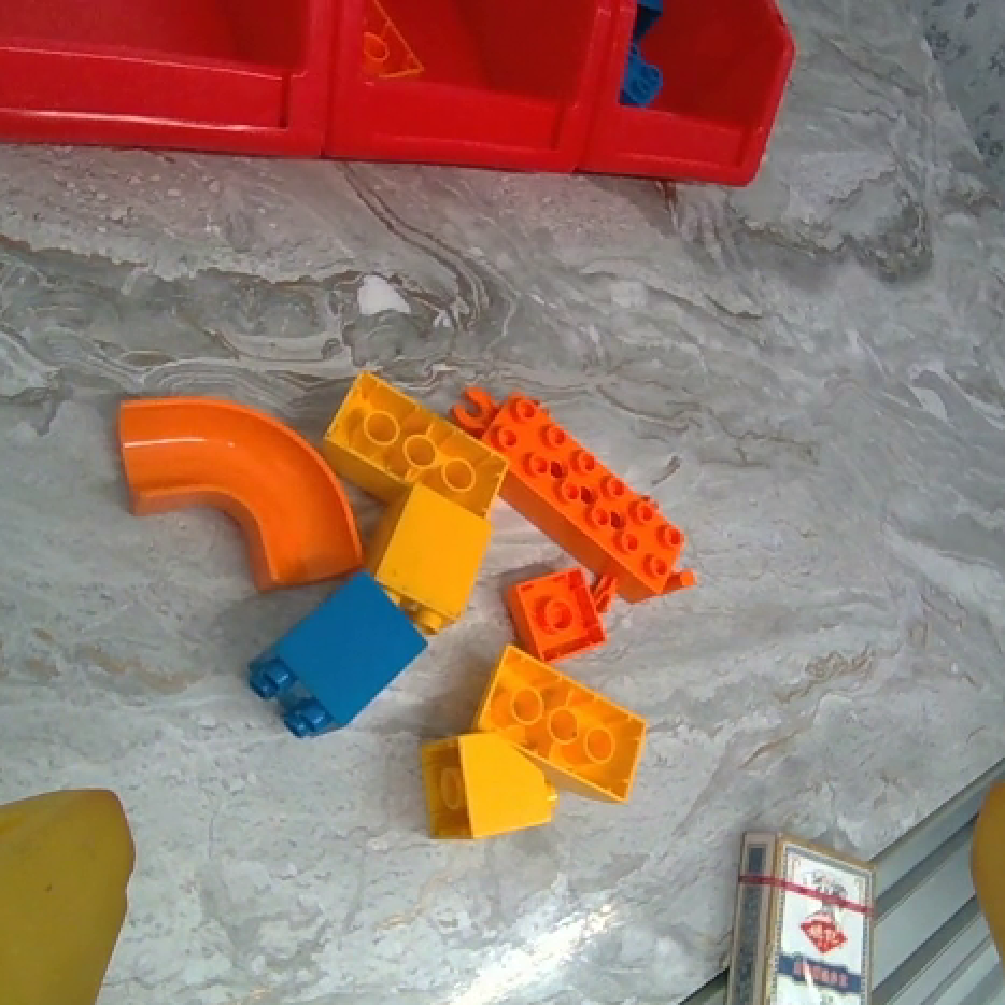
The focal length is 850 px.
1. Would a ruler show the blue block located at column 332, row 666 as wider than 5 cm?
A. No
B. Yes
A
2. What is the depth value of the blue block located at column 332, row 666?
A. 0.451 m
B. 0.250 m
B
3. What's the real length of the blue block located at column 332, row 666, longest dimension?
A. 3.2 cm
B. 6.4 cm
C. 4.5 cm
C
